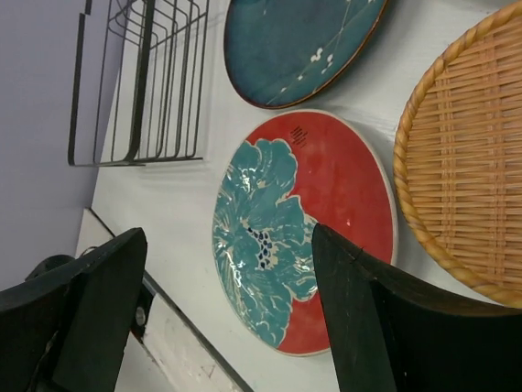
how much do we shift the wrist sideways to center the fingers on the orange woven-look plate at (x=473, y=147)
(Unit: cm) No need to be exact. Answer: 15 cm to the right
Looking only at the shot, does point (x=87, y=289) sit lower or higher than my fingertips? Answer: lower
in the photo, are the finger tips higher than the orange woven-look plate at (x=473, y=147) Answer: nope
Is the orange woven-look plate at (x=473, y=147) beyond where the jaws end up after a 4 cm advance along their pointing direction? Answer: yep
